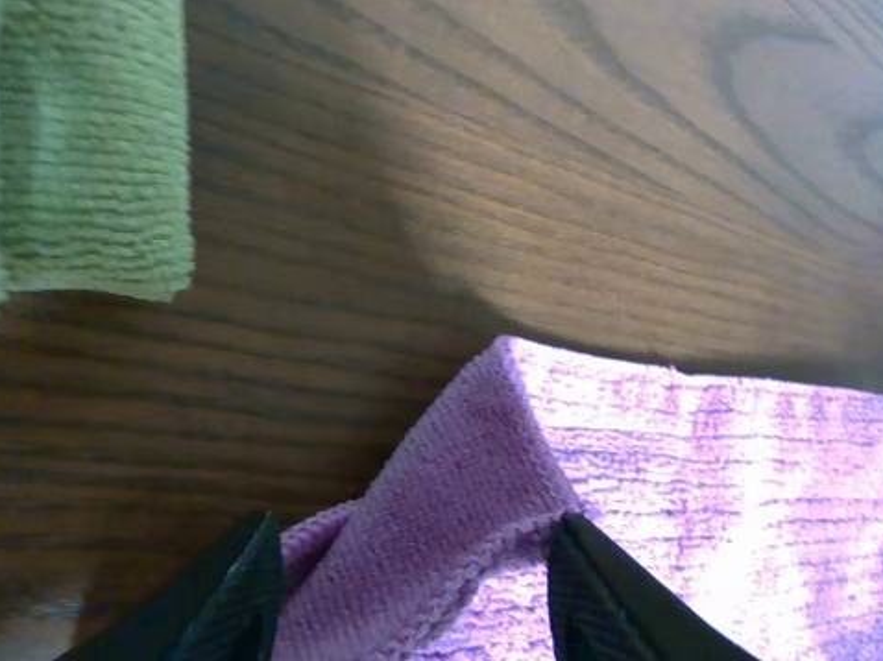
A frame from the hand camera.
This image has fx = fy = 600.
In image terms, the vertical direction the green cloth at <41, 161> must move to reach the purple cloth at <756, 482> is down.
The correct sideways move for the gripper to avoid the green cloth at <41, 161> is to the right.
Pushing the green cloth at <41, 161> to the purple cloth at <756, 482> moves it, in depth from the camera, farther
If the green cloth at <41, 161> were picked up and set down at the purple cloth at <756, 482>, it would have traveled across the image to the right.
